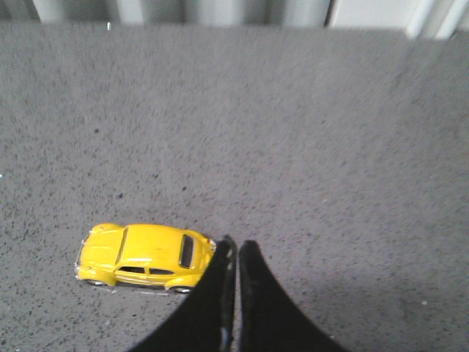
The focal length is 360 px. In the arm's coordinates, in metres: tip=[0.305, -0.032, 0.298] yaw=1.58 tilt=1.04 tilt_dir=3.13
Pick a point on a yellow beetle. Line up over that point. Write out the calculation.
Yellow beetle: at (144, 255)
Going straight down, the gripper lands: below the picture
Error right in the picture: about -0.066 m
Error up in the picture: about 0.073 m
Picture right, in the arm's axes = (cos(yaw), sin(yaw)) = (cos(1.58), sin(1.58)) = (-0.009, 1.000)
Picture up, in the arm's axes = (-sin(yaw), cos(yaw)) = (-1.000, -0.009)
Move = error right * picture right + error up * picture up = -0.066 * (-0.009, 1.000) + 0.073 * (-1.000, -0.009) = (-0.072, -0.067) m
Goal = tip + move = (0.305, -0.032) + (-0.072, -0.067) = (0.233, -0.099) m
Distance to move = sqrt((-0.072)^2 + (-0.067)^2) = 0.098 m
Lined up before the move (within 0.02 m)? 0.098 >= 0.02, so no
